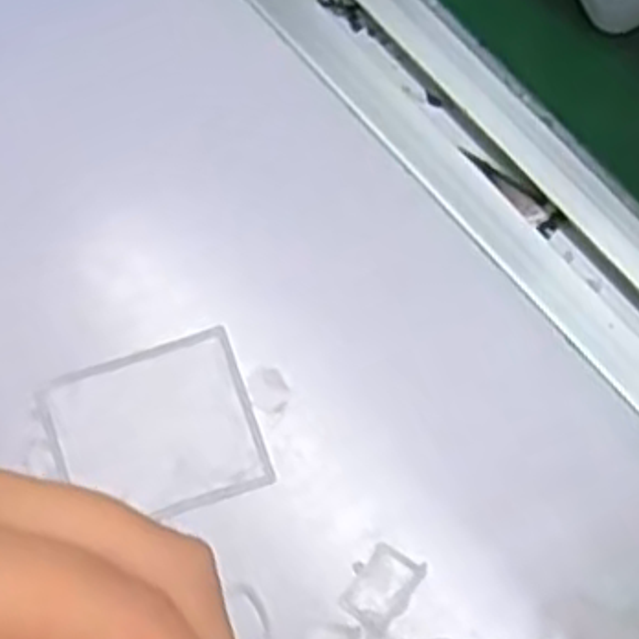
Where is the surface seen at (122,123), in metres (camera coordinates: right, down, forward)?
(-0.083, -0.081, 0.466)

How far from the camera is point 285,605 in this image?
0.26 metres

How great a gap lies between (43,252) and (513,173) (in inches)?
9.58

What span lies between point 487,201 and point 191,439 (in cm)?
10.7

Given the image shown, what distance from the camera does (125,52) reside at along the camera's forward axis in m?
0.45

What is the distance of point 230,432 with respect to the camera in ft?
0.91

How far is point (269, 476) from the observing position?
0.27m

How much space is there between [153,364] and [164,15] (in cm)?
21.0

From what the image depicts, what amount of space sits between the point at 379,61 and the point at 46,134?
7.38 inches

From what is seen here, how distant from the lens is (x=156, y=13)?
0.45 m

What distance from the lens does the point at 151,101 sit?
1.520 feet

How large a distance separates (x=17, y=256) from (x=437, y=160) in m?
0.24

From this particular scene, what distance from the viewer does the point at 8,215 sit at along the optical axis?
475 mm

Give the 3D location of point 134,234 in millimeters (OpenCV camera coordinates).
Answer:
(-81, -37, 484)

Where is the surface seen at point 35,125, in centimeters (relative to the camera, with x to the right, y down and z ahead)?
(-11.8, -8.0, 46.1)

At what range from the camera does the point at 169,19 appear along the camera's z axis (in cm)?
44.6

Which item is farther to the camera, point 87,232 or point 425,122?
point 87,232

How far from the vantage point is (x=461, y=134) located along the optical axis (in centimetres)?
32.1

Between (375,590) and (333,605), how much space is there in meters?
0.01
